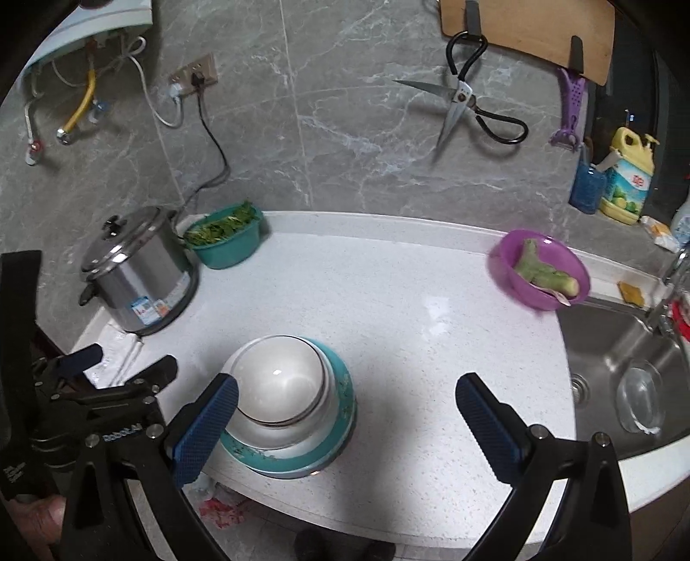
What depth would a depth sensor at the camera report for the vegetable at column 539, row 267?
[A] 43.6 cm [B] 88.2 cm
Answer: A
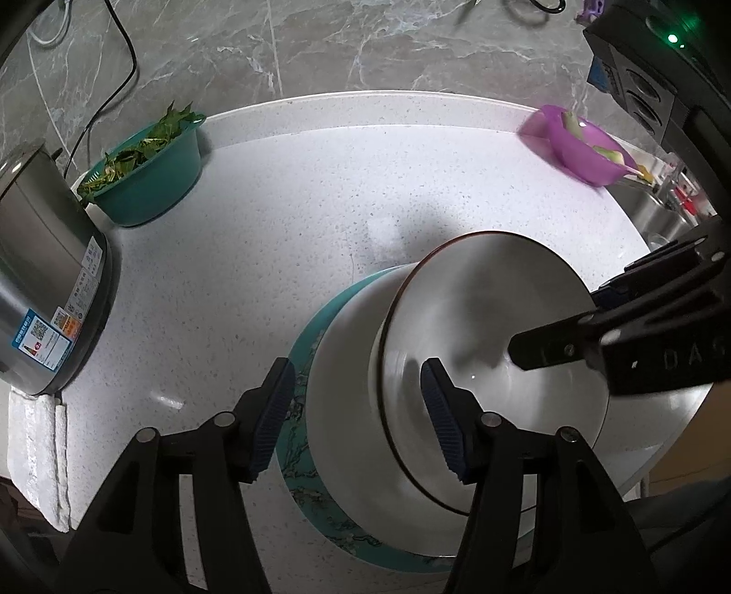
What depth would a depth sensor at the camera report for the spot at pixel column 376, row 315?
[A] 29.0 cm [B] 3.4 cm [C] 7.0 cm [D] 14.2 cm
Answer: D
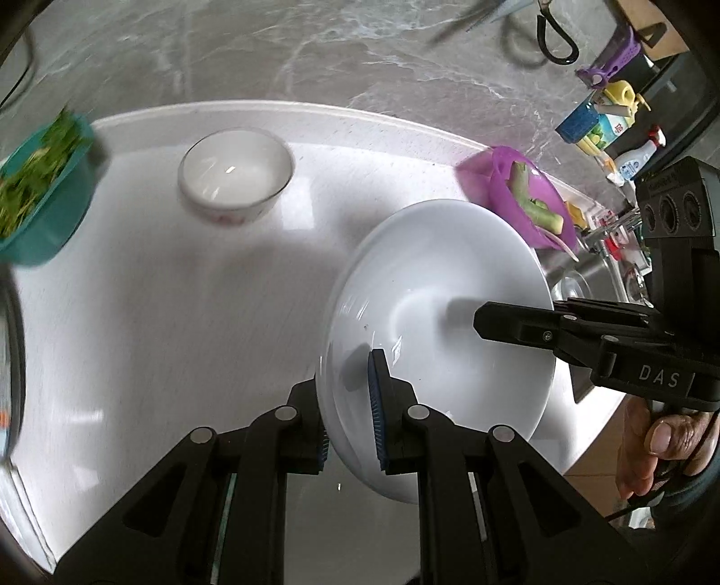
What depth would a depth sensor at the camera report for the small white bowl at column 236, row 173?
[A] 95.4 cm [B] 53.7 cm [C] 30.3 cm [D] 17.1 cm
Answer: C
